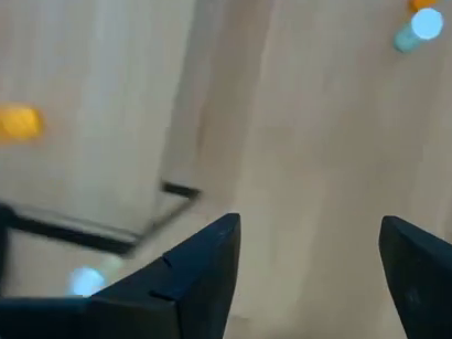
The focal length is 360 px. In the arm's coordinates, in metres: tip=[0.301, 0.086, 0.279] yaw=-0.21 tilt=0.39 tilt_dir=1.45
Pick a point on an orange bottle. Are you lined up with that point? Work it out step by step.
Orange bottle: pixel (7, 124)
Where the gripper would land: (299, 198)
Gap right in the image ≈ -0.177 m
Gap up in the image ≈ 0.051 m
Image right, in the arm's axes = (cos(yaw), sin(yaw)) = (cos(-0.21), sin(-0.21)) = (0.978, -0.208)
Image up, in the arm's axes = (-sin(yaw), cos(yaw)) = (0.208, 0.978)
Move = gap right * image right + gap up * image up = -0.177 * (0.978, -0.208) + 0.051 * (0.208, 0.978) = (-0.162, 0.087) m
New position = tip + move = (0.301, 0.086) + (-0.162, 0.087) = (0.139, 0.173) m
Length of the move = sqrt((-0.162)^2 + 0.087^2) = 0.184 m
Lined up (within 0.02 m)? 0.184 >= 0.02, so no
